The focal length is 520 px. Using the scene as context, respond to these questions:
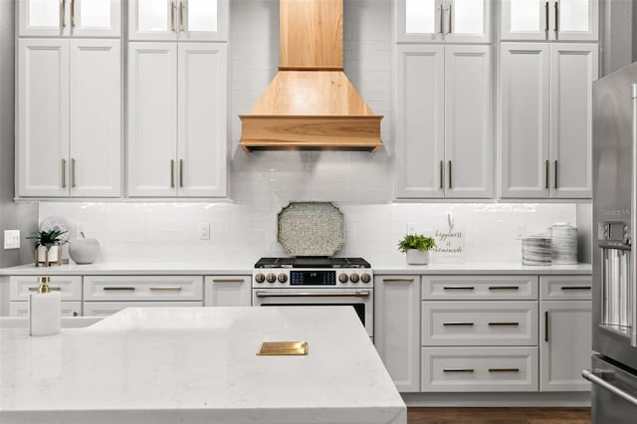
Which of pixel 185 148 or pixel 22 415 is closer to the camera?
pixel 22 415

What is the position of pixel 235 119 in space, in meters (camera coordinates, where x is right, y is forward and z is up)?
(-0.65, 4.12, 0.72)

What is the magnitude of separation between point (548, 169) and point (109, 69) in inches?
126

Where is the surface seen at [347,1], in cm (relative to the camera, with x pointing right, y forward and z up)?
(24, 421, 169)

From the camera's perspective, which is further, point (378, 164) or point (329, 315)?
point (378, 164)

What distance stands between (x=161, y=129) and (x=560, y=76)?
2.89m

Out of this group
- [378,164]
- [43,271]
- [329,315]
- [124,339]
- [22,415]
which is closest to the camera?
[22,415]

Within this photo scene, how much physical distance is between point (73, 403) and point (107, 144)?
9.71 feet

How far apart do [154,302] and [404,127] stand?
2118 mm

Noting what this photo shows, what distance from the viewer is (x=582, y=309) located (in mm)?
3562

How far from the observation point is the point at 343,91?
369 cm

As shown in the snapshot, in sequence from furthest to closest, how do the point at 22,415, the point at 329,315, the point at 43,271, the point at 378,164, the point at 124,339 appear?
the point at 378,164, the point at 43,271, the point at 329,315, the point at 124,339, the point at 22,415

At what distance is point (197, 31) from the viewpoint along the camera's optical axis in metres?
3.75

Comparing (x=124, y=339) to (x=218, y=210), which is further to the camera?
(x=218, y=210)

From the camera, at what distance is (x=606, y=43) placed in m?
3.77

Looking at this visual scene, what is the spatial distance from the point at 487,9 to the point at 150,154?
2631 millimetres

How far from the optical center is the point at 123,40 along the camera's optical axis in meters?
3.73

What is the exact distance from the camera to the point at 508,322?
356cm

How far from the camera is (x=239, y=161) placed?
4.17m

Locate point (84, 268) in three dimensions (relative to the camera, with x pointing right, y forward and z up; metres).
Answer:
(-1.62, 3.62, -0.39)

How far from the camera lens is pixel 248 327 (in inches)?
68.2

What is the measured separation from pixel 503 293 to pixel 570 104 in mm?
1456

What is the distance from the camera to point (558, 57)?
3762mm
